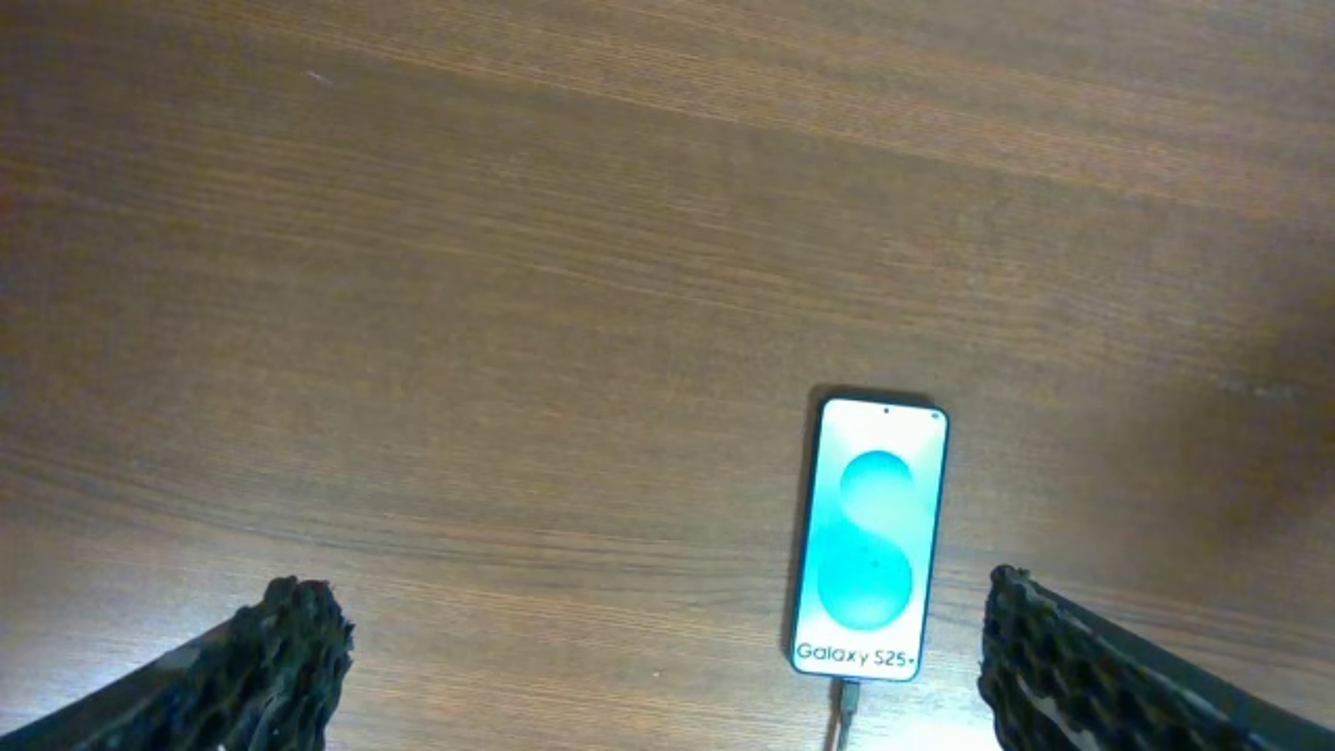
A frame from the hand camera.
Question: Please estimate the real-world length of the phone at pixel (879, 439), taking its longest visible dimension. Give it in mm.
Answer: close to 159mm

